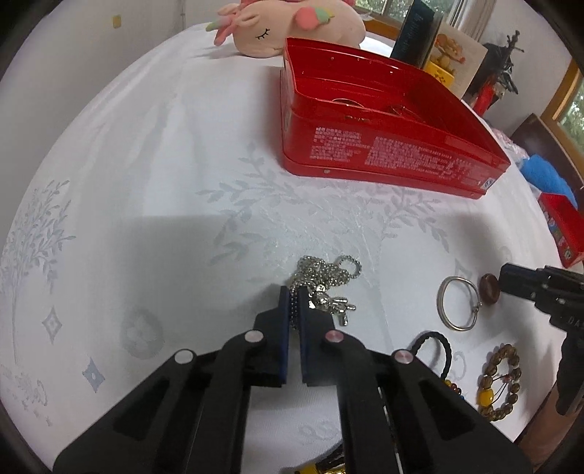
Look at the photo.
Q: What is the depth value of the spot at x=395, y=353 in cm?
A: About 6.7 centimeters.
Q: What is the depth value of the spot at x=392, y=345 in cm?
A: About 11.9 centimeters.
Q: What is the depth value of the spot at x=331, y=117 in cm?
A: About 12.5 centimeters.
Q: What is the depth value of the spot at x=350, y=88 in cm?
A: About 27.8 centimeters.
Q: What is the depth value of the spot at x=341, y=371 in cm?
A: About 6.2 centimeters.
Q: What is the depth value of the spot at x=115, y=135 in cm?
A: About 18.1 centimeters.
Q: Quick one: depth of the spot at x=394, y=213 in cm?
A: About 16.7 centimeters.
